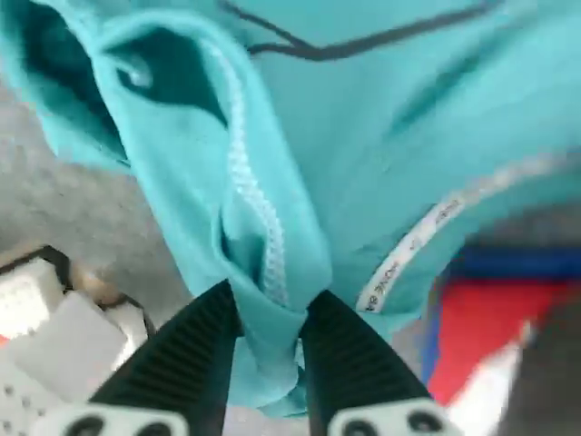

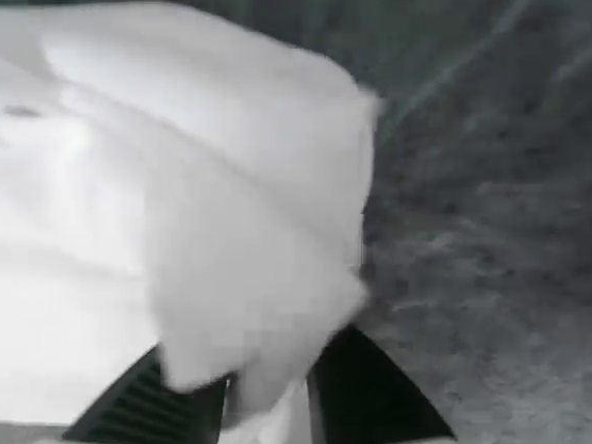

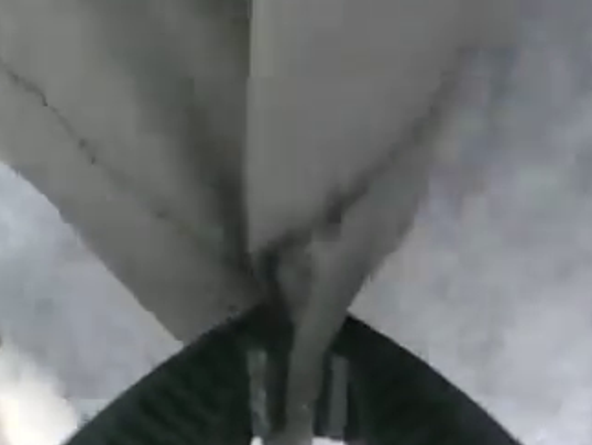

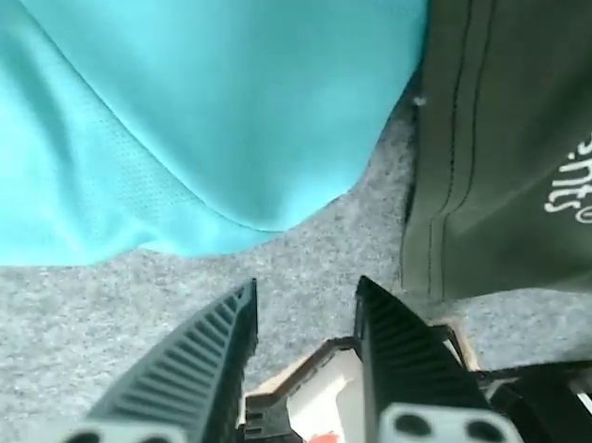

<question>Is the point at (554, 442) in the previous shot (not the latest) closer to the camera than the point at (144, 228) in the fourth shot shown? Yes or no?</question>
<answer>No.</answer>
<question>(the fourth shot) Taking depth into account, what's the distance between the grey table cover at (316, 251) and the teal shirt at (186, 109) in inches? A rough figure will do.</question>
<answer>3 inches.</answer>
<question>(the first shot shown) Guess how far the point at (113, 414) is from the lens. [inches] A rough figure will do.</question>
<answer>3 inches.</answer>
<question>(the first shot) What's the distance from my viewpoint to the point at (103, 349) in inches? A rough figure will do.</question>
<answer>9 inches.</answer>
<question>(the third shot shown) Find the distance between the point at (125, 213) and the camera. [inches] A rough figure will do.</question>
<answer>6 inches.</answer>
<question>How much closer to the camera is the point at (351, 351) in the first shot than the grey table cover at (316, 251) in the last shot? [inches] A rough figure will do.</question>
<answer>3 inches.</answer>
